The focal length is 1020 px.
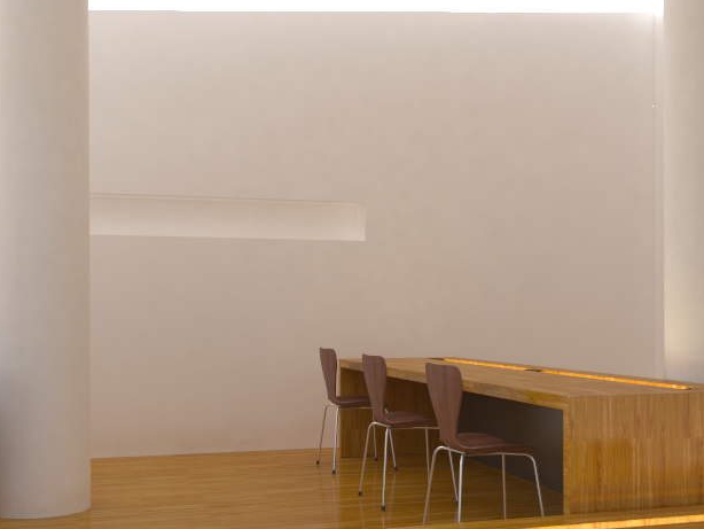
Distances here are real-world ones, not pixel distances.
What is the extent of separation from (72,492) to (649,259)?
15.1 feet

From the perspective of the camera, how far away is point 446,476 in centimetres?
545

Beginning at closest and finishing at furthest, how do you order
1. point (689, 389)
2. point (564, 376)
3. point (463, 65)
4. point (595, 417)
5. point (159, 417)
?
point (595, 417) < point (689, 389) < point (564, 376) < point (159, 417) < point (463, 65)

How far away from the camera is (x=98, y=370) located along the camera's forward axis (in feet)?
21.1

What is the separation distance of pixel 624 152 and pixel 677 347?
3.64 m

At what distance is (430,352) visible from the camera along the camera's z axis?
6.96 meters

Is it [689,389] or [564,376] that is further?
[564,376]

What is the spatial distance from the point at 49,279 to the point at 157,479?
4.84 ft

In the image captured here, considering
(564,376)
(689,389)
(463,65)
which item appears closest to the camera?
(689,389)

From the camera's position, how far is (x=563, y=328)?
23.7 ft

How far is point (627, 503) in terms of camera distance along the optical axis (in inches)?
129

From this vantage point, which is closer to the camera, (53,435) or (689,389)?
(689,389)

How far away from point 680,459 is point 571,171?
4.21 meters

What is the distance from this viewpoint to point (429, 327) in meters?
6.97

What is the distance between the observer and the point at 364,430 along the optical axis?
6.29m

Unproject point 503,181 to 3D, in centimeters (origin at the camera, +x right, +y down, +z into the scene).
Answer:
(107, -58, 716)

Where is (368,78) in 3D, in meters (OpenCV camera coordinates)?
(0.12, -1.25, 6.95)

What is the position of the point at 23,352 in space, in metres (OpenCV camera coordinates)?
(-1.42, 0.39, 4.51)

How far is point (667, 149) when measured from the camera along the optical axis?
413cm

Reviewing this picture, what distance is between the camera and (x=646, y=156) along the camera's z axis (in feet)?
24.4

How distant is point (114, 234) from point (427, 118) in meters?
2.22

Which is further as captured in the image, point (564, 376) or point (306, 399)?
point (306, 399)

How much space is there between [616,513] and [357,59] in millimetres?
4403
